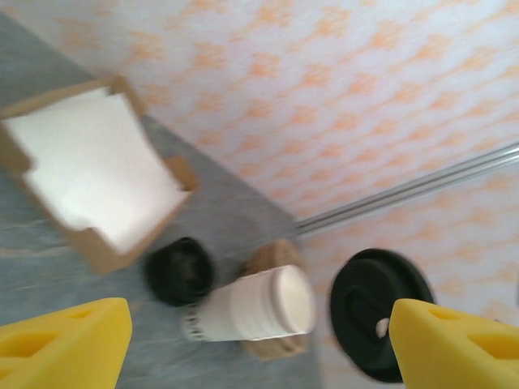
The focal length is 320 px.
Straight-line check: does the black lid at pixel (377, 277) lie more than 7.8 cm from the fingertips? Format: JSON

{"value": true}

In terms of horizontal position, does the cardboard box at pixel (105, 261) sit left of the gripper? Format: JSON

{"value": true}

hey, quick one: if someone slid the black lid over to the cardboard box at pixel (105, 261), would it be getting closer to the camera or farther from it? Format: JSON

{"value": "farther"}

